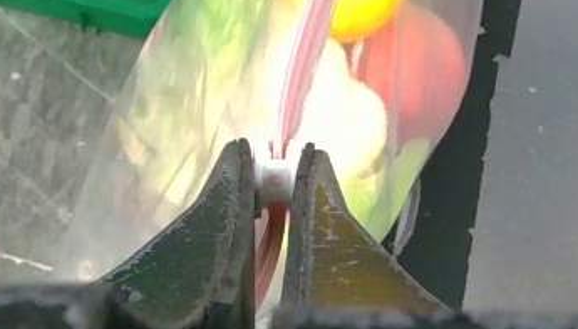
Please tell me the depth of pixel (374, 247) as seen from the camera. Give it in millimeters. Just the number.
95
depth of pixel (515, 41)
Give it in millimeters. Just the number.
578
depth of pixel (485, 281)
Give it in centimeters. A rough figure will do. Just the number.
51
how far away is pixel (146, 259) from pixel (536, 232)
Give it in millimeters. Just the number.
485
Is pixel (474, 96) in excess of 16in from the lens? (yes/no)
Yes.
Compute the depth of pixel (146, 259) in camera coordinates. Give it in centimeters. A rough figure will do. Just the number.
9
